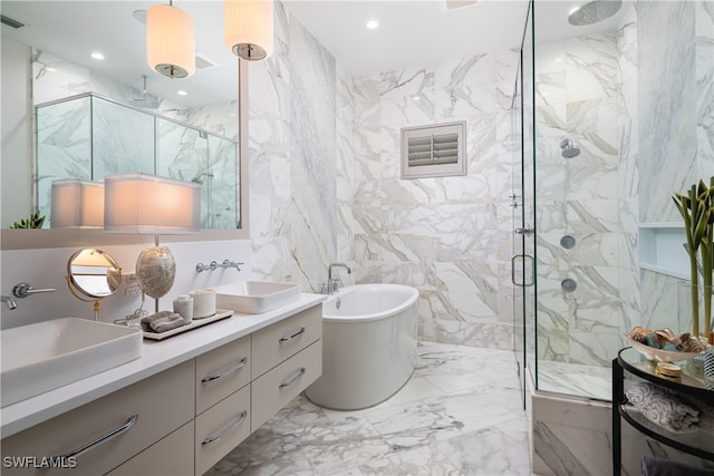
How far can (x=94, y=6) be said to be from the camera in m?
1.32

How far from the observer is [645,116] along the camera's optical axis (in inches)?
77.3

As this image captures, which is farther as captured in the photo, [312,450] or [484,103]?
[484,103]

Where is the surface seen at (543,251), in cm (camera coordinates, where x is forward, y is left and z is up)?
(193, -106, -8)

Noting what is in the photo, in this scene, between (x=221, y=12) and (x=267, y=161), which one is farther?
(x=267, y=161)

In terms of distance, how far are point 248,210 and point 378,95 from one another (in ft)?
7.24

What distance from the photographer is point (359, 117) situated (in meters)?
3.71

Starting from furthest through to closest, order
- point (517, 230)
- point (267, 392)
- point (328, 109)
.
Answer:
point (328, 109) > point (517, 230) > point (267, 392)

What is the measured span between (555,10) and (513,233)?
1.66 m

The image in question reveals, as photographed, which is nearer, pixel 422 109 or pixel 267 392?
pixel 267 392

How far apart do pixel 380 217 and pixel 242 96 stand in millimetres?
1918

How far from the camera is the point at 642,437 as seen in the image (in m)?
1.48

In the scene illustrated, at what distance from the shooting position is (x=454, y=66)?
3330mm

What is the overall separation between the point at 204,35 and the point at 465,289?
285 centimetres

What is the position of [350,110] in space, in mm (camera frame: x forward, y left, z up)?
(3621, 65, 1349)

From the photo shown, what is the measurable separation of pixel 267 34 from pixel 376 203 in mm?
2128

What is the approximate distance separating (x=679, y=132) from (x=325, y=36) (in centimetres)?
254

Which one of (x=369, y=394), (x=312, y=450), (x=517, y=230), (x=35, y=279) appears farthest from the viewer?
(x=517, y=230)

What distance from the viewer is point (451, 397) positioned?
2318 millimetres

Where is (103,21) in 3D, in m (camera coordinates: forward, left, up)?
(1.34, 1.00, 0.85)

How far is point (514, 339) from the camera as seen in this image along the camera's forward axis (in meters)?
3.00

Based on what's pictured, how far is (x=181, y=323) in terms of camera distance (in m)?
1.22

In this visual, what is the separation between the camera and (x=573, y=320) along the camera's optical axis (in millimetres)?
1993
